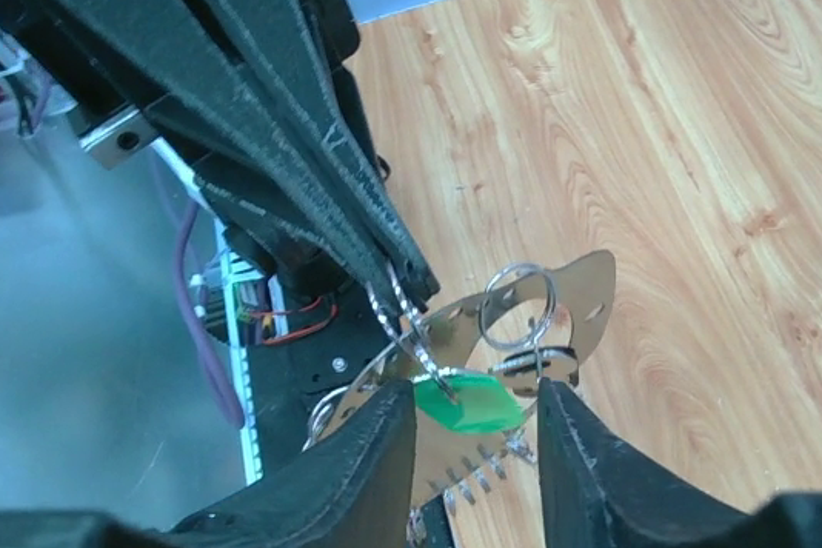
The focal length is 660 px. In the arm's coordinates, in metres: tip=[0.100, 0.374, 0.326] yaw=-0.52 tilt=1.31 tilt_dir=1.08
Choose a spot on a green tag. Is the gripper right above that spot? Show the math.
Green tag: at (485, 411)
Where the gripper would land: (451, 396)
Error right in the image ≈ 0.006 m
Error up in the image ≈ -0.001 m
Image right, in the arm's axes = (cos(yaw), sin(yaw)) = (cos(-0.52), sin(-0.52)) = (0.868, -0.497)
Image up, in the arm's axes = (-sin(yaw), cos(yaw)) = (0.497, 0.868)
Move = error right × image right + error up × image up = 0.006 × (0.868, -0.497) + (-0.001) × (0.497, 0.868) = (0.005, -0.004) m
New position = tip + move = (0.100, 0.374) + (0.005, -0.004) = (0.105, 0.370) m
Distance to move = √(0.005² + (-0.004)²) = 0.006 m
Lined up (within 0.02 m)? 0.006 < 0.02, so yes
